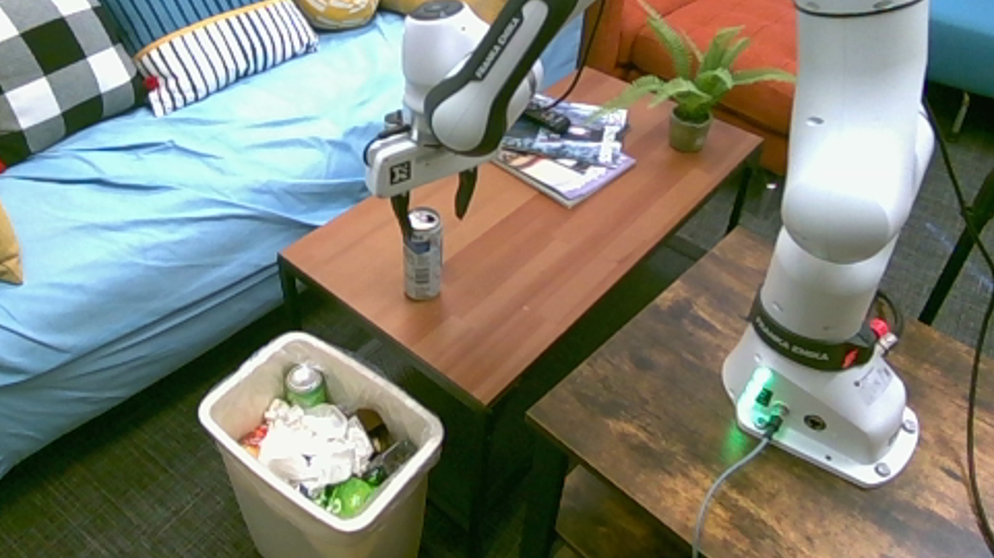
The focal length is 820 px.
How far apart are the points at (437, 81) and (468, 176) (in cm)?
20.5
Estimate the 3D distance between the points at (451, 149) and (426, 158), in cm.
16.7
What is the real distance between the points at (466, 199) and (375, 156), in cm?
18.6
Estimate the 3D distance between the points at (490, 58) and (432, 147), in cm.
24.0
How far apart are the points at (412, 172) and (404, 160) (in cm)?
2.5
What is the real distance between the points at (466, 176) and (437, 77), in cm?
20.9
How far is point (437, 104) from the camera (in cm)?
91.8
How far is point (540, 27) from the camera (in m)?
0.833
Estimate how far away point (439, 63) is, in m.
0.991
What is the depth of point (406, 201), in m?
1.128
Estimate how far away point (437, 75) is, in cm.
100.0
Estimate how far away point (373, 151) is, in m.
1.059
